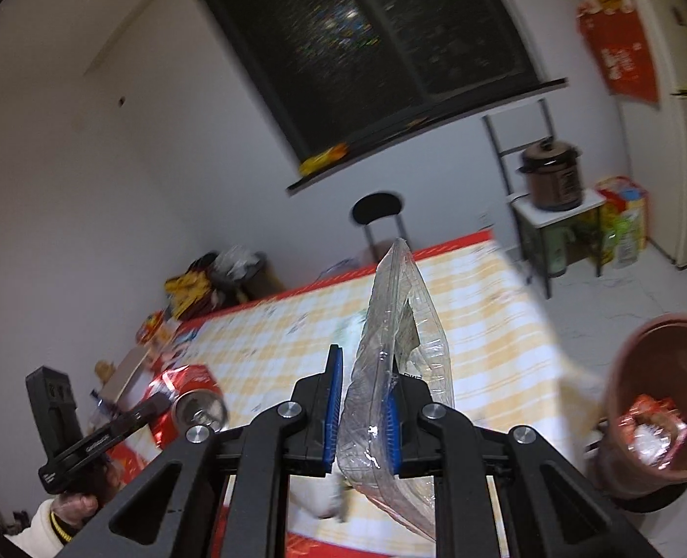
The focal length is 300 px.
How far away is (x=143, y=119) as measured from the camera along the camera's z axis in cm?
136.7

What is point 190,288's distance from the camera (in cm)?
144.4

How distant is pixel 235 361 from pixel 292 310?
212mm

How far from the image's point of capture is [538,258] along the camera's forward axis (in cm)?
124.3

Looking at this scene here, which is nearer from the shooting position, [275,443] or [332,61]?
[275,443]

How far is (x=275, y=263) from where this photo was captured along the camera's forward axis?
1779 mm

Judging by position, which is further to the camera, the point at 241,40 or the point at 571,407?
the point at 241,40

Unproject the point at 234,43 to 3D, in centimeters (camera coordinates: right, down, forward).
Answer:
(-59.6, -123.9, 115.1)

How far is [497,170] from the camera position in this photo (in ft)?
4.275

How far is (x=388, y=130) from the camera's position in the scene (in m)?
1.359

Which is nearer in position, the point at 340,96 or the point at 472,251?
the point at 472,251

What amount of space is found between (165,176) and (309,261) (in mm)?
1073

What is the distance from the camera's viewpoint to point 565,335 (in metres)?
1.022

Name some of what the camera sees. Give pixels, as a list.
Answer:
- brown bin (673, 391)
- flattened clear plastic container (398, 341)

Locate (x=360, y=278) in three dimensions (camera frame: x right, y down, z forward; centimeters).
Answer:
(4.3, -0.3, 77.4)

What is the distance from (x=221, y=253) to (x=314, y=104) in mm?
962

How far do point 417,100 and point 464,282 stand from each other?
1177 millimetres

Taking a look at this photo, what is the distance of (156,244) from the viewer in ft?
4.917
